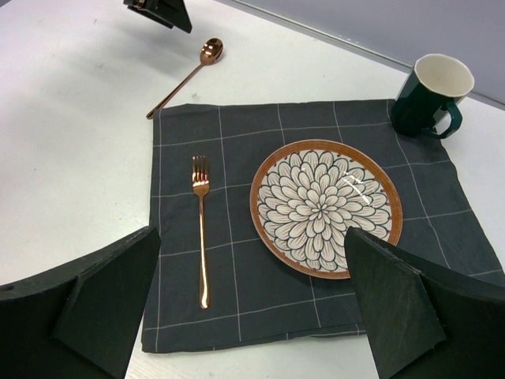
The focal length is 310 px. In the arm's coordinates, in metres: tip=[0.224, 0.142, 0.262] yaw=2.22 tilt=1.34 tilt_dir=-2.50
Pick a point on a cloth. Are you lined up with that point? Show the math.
Cloth: pixel (237, 308)
Spot straight below the gripper: (242, 303)
Gap right in the picture ≈ -0.007 m
Gap up in the picture ≈ -0.006 m
Picture right, in the arm's axes = (cos(yaw), sin(yaw)) = (cos(2.22), sin(2.22)) = (-0.605, 0.797)
Picture up, in the arm's axes = (-sin(yaw), cos(yaw)) = (-0.797, -0.605)
Move = gap right × picture right + gap up × picture up = -0.007 × (-0.605, 0.797) + (-0.006) × (-0.797, -0.605) = (0.009, -0.002) m
Target = tip + move = (0.224, 0.142) + (0.009, -0.002) = (0.233, 0.140) m
Length of the move = √(0.009² + (-0.002)²) = 0.009 m
Lined up (within 0.02 m)? 0.009 < 0.02, so yes
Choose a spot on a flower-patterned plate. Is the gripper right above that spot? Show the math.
Flower-patterned plate: pixel (325, 208)
Spot straight below the gripper: (242, 303)
Gap right in the picture ≈ 0.115 m
Gap up in the picture ≈ 0.130 m
Picture right, in the arm's axes = (cos(yaw), sin(yaw)) = (cos(2.22), sin(2.22)) = (-0.605, 0.797)
Picture up, in the arm's axes = (-sin(yaw), cos(yaw)) = (-0.797, -0.605)
Move = gap right × picture right + gap up × picture up = 0.115 × (-0.605, 0.797) + 0.130 × (-0.797, -0.605) = (-0.173, 0.013) m
Target = tip + move = (0.224, 0.142) + (-0.173, 0.013) = (0.051, 0.155) m
Length of the move = √((-0.173)² + 0.013²) = 0.173 m
Lined up (within 0.02 m)? 0.173 ≥ 0.02, so no
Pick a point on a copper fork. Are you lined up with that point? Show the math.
Copper fork: pixel (201, 237)
Spot straight below the gripper: (242, 303)
Gap right in the picture ≈ -0.057 m
Gap up in the picture ≈ 0.084 m
Picture right, in the arm's axes = (cos(yaw), sin(yaw)) = (cos(2.22), sin(2.22)) = (-0.605, 0.797)
Picture up, in the arm's axes = (-sin(yaw), cos(yaw)) = (-0.797, -0.605)
Move = gap right × picture right + gap up × picture up = -0.057 × (-0.605, 0.797) + 0.084 × (-0.797, -0.605) = (-0.032, -0.096) m
Target = tip + move = (0.224, 0.142) + (-0.032, -0.096) = (0.192, 0.046) m
Length of the move = √((-0.032)² + (-0.096)²) = 0.101 m
Lined up (within 0.02 m)? 0.101 ≥ 0.02, so no
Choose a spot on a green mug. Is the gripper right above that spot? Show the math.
Green mug: pixel (430, 95)
Spot straight below the gripper: (242, 303)
Gap right in the picture ≈ 0.255 m
Gap up in the picture ≈ 0.263 m
Picture right, in the arm's axes = (cos(yaw), sin(yaw)) = (cos(2.22), sin(2.22)) = (-0.605, 0.797)
Picture up, in the arm's axes = (-sin(yaw), cos(yaw)) = (-0.797, -0.605)
Move = gap right × picture right + gap up × picture up = 0.255 × (-0.605, 0.797) + 0.263 × (-0.797, -0.605) = (-0.364, 0.044) m
Target = tip + move = (0.224, 0.142) + (-0.364, 0.044) = (-0.140, 0.186) m
Length of the move = √((-0.364)² + 0.044²) = 0.367 m
Lined up (within 0.02 m)? 0.367 ≥ 0.02, so no
